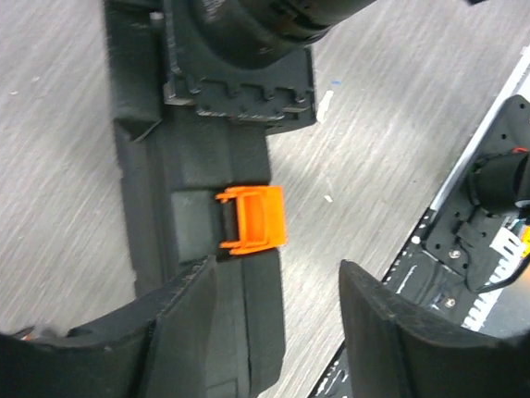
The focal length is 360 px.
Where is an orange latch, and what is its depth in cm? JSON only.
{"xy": [260, 204], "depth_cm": 20.7}
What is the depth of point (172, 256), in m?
0.199
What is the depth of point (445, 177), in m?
0.389
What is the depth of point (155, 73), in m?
0.177
